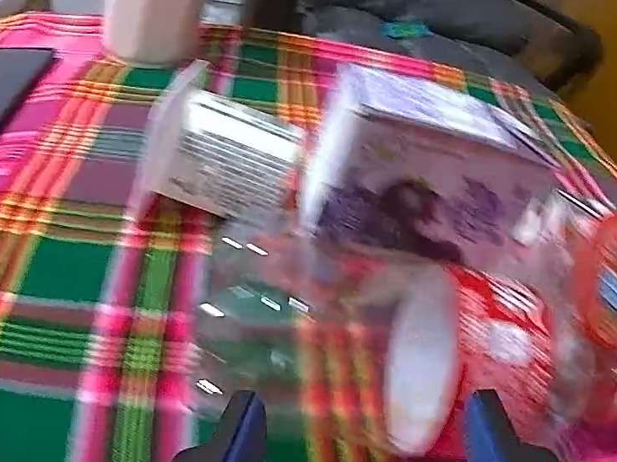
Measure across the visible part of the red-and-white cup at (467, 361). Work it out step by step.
True span ≈ 4.6 cm
Endpoints: (386, 358), (553, 366)
Span in pixels = √((553 − 386)² + (366 − 358)²) = 167 px
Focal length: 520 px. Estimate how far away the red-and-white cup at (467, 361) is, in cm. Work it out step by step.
Distance from the camera = focal length × true span / span in pixels = 520 × 4.6 / 167 = 14.3 cm
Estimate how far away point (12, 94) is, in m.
0.253
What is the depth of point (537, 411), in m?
0.135
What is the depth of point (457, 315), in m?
0.137
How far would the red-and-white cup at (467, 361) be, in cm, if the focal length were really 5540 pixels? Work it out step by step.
Distance from the camera = focal length × true span / span in pixels = 5540 × 4.6 / 167 = 152.6 cm
